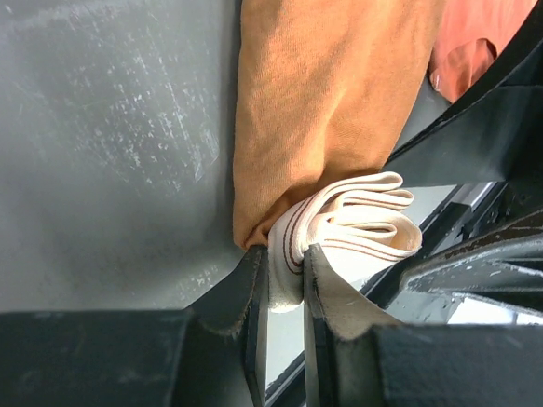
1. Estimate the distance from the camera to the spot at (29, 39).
About 0.086m.
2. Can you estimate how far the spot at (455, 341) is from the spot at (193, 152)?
About 0.106m.
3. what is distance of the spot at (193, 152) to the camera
About 0.124m.
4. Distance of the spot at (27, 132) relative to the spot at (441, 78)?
About 0.223m.
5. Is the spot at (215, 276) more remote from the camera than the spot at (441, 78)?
No.
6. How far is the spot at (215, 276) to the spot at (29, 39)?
About 0.097m.
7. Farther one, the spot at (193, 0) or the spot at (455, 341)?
The spot at (193, 0).
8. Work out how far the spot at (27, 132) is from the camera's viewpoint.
About 0.091m.
